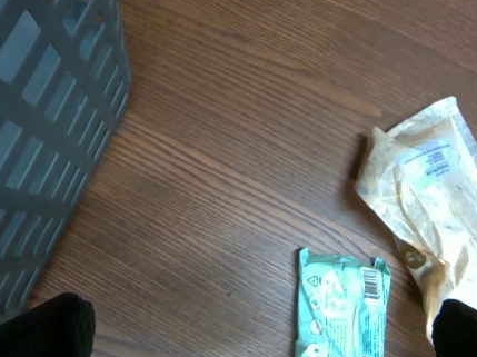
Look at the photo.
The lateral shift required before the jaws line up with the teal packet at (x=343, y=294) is 6.9 cm right.
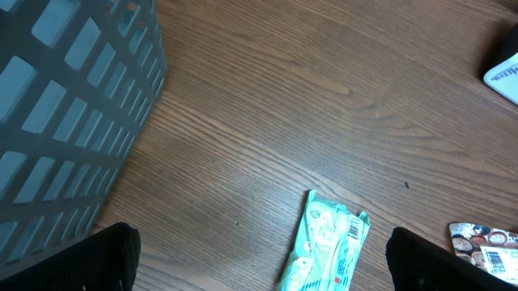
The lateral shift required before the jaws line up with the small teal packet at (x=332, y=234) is 8.1 cm right.
